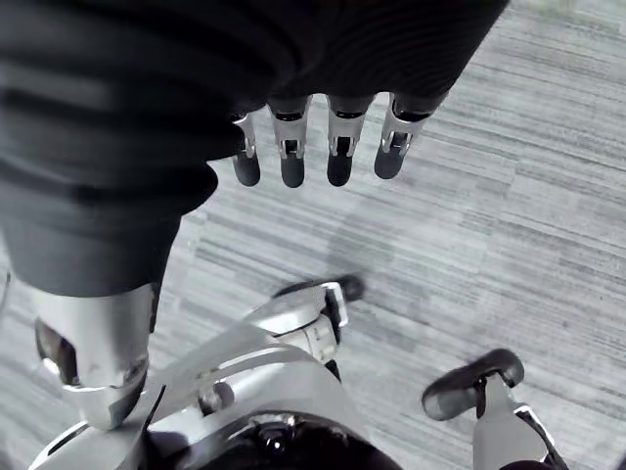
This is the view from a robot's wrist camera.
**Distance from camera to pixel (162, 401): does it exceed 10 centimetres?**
yes

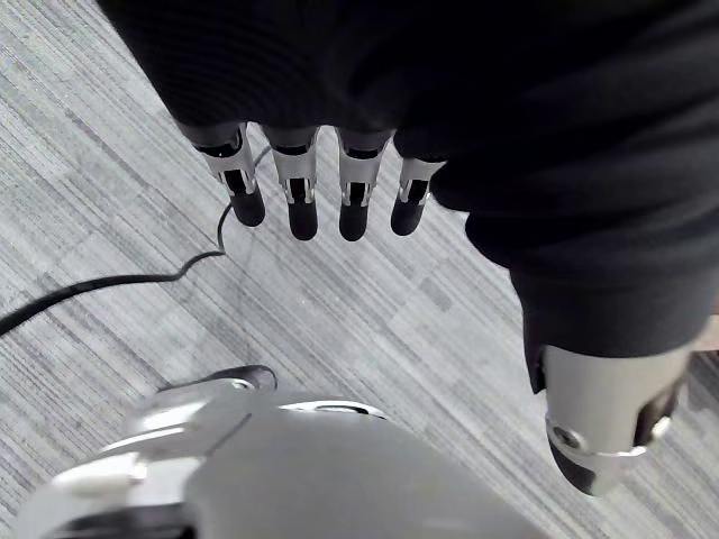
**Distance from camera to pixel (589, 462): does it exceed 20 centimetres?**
no

